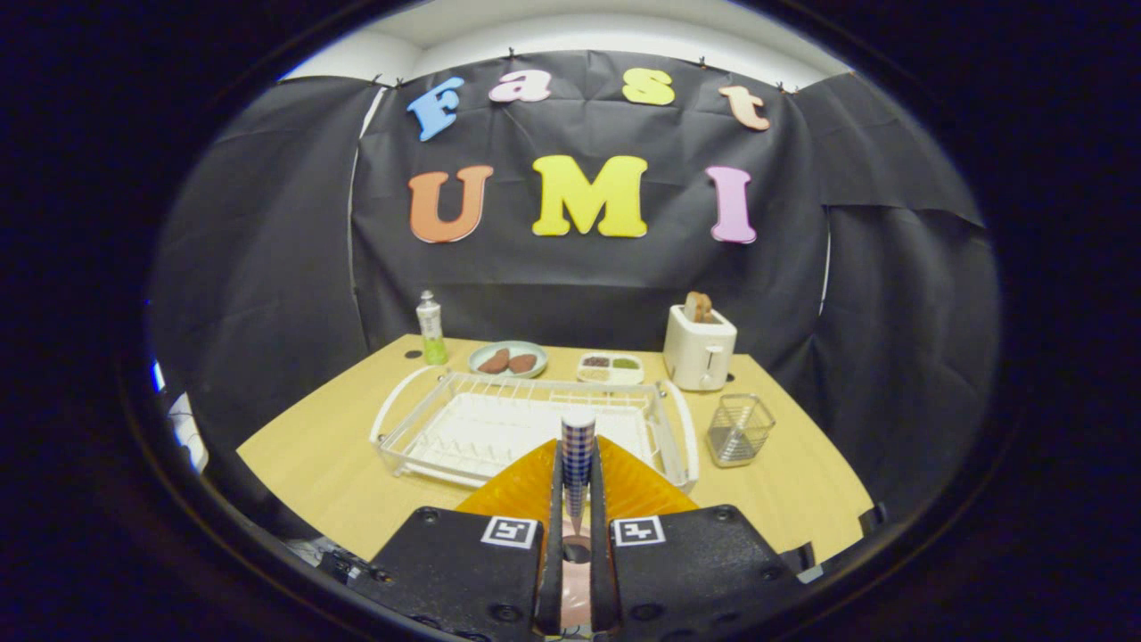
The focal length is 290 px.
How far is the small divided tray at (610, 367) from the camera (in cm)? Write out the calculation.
Real span ≈ 15.7 cm
Edge pixels: (577, 367), (642, 370)
Apparent span = √((642 - 577)² + (370 - 367)²) = 65 px
Depth = focal length × real span / apparent span = 290 × 15.7 / 65 = 70.0 cm
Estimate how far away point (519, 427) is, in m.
0.447
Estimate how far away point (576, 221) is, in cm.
82.1
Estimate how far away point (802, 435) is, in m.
0.375
